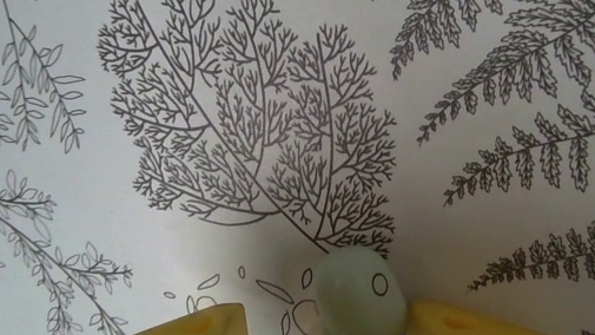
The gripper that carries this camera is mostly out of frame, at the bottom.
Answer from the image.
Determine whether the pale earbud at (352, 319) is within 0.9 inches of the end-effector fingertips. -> Yep.
